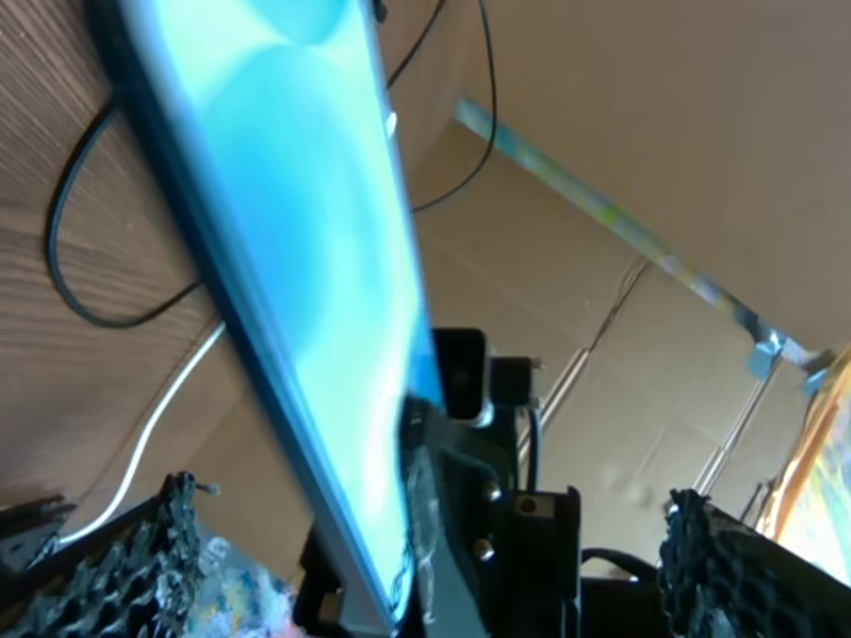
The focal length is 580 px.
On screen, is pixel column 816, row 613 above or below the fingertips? In the photo, pixel column 816, row 613 is below the fingertips.
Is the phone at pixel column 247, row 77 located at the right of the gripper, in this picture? nope
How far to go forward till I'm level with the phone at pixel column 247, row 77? Close to 11 mm.
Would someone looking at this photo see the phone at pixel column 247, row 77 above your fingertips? Yep.
